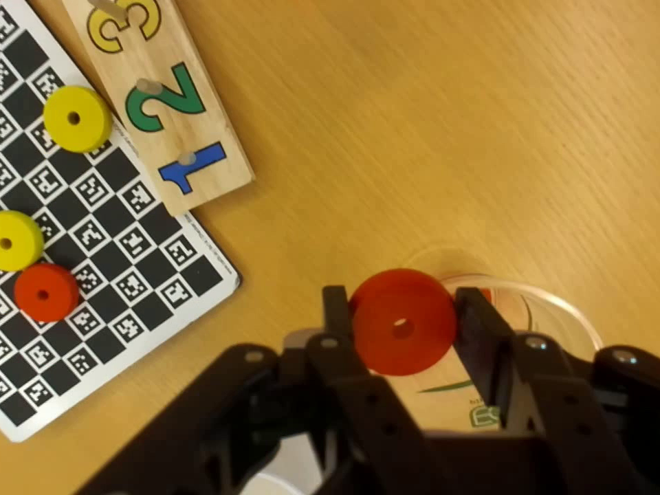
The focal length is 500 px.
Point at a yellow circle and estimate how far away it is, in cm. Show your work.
Position in the image: (78, 119)
Endpoints: (61, 87), (93, 150)
Size in pixels = √((93 - 61)² + (150 - 87)²) = 71 px
Physical size ≈ 3.7 cm
Depth = focal length × physical size / size in pixels = 500 × 3.7 / 71 = 26.1 cm
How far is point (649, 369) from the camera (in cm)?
11.4
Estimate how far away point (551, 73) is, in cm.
26.4
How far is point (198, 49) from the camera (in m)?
0.282
